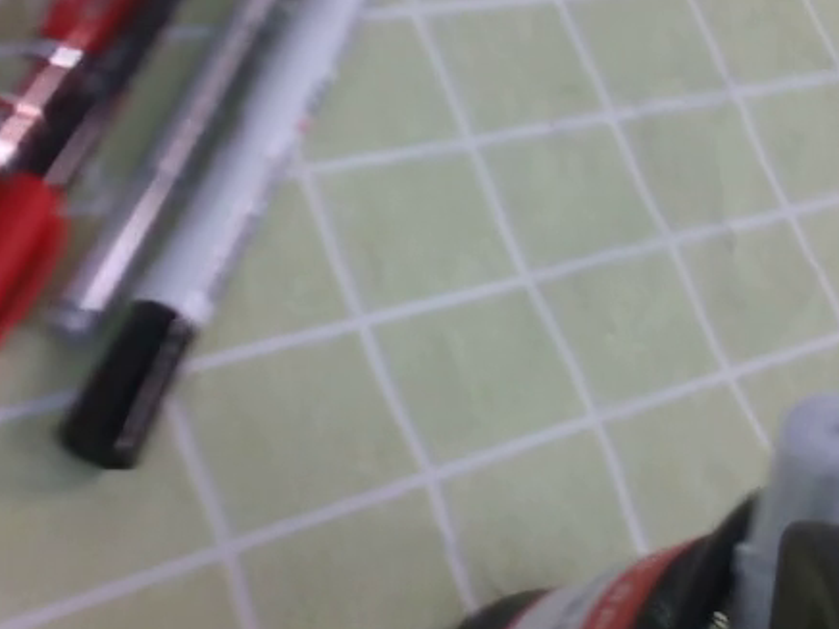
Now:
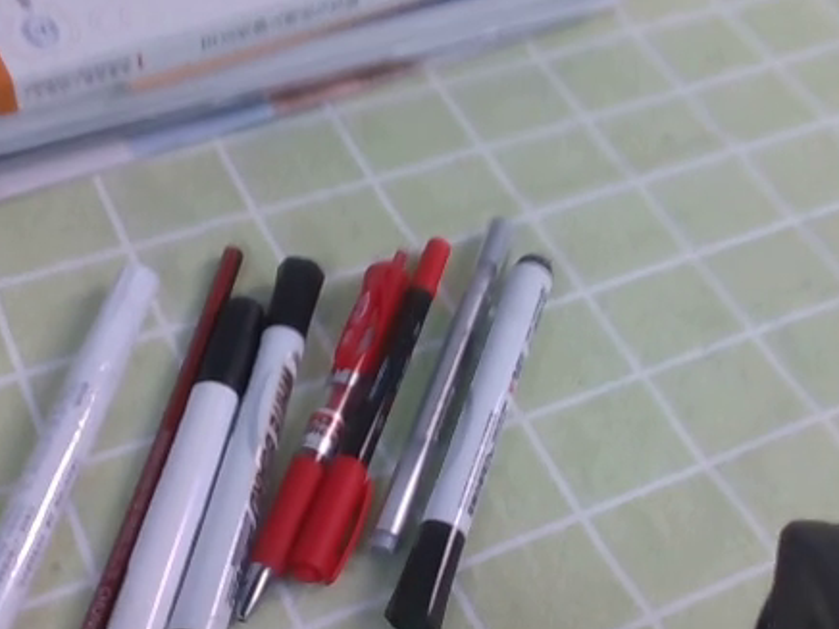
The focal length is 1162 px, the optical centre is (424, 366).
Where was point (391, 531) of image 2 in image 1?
[82, 306]
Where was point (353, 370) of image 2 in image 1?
[62, 42]
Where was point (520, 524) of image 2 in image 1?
[276, 321]
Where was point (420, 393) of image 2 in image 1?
[159, 100]
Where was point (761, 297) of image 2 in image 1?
[626, 71]
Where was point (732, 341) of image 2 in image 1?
[583, 122]
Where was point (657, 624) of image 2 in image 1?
[433, 486]
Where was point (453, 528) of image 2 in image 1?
[178, 316]
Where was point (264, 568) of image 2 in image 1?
out of view
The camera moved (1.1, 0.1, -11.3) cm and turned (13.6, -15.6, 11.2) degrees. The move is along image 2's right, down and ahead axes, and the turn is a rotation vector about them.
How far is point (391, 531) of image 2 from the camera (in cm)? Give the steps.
Match in image 1: (82, 306)
Lens distortion: small
With the camera's turn undone = (82, 306) rotated by (-13.6, 15.6, -11.2) degrees = (426, 617)
Disparity in y = 617 - 531 = 86 px
Pixels from centre = 617 - 366 = 251 px
Depth = (focal length · move down - pixels from centre · move ahead) / disparity = (1162 · 0.1 - 251 · (-11.3)) / 86 = (116.2 - (-2836.3)) / 86 = 2952.5 / 86 = 34.3 cm
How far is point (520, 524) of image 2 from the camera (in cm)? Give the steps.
Match in image 1: (276, 321)
Lens distortion: small
With the camera's turn undone = (276, 321) rotated by (-13.6, 15.6, -11.2) degrees = (616, 599)
Disparity in x = 616 - 520 = 96 px
Pixels from centre = 616 - 424 = 192 px
Depth = (focal length · move right - pixels from centre · move ahead) / disparity = (1162 · 1.1 - 192 · (-11.3)) / 96 = (1278.2 - (-2169.6)) / 96 = 3447.8 / 96 = 35.9 cm
